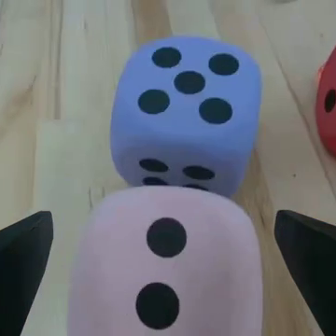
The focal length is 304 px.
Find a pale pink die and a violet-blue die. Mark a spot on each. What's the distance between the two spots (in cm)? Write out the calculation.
Pale pink die: pixel (158, 261), depth ≈ 12.6 cm
Violet-blue die: pixel (186, 103), depth ≈ 16.2 cm
Gap in the image plane ≈ 7.6 cm
Depth gap = 16.2 − 12.6 = 3.6 cm
Straight-line distance = √(gap in the image plane² + depth gap²) = √(7.6² + 3.6²) = 8.4 cm
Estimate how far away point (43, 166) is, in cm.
24.5
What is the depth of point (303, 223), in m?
0.093
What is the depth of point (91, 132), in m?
0.255
